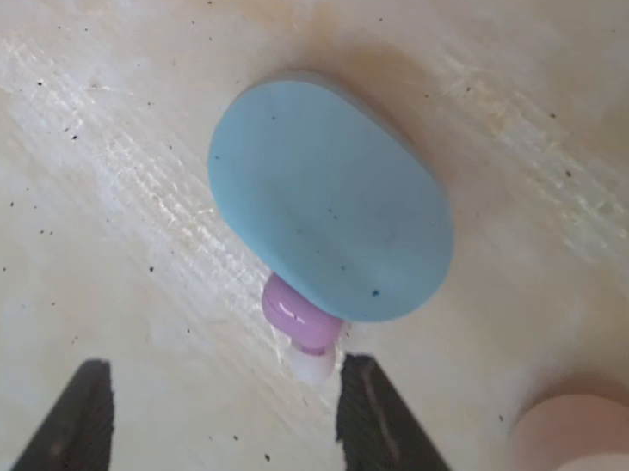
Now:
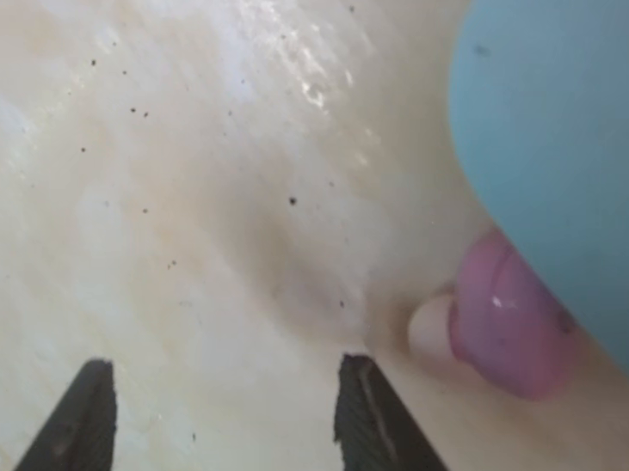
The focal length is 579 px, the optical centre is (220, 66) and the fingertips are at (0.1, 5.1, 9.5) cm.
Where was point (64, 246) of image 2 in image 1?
out of view
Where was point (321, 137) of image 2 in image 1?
[163, 223]
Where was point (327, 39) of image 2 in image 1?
[159, 166]
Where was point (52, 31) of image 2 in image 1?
out of view
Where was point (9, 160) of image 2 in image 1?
out of view
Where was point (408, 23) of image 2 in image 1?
[198, 150]
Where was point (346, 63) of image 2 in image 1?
[171, 177]
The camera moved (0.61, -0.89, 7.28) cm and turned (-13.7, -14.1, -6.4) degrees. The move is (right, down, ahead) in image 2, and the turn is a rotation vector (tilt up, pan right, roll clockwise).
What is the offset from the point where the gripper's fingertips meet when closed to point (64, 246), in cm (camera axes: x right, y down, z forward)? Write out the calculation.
In image 1: out of view, so can't triangulate
Depth by eye: about 13.8 cm
Right of the camera: about -3.7 cm
Down from the camera: about 4.0 cm
Offset = (right, down, depth) - fingertips = (-3.7, 4.0, 13.8) - (0.1, 5.1, 9.5) = (-3.8, -1.1, 4.3) cm
Between the fingers? no
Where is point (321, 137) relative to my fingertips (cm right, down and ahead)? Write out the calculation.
In image 1: (163, 223)
Lens distortion: small, but non-square pixels can throw off triangulation
Depth by eye: about 9.6 cm
Right of the camera = (x - centre x) * depth / focal length = (321 - 220) * 9.6 / 579 = 1.7 cm
Down from the camera = (y - centre y) * depth / focal length = (137 - 66) * 9.6 / 579 = 1.2 cm
Offset = (right, down, depth) - fingertips = (1.7, 1.2, 9.6) - (0.1, 5.1, 9.5) = (1.6, -3.9, 0.1) cm
Between the fingers? no
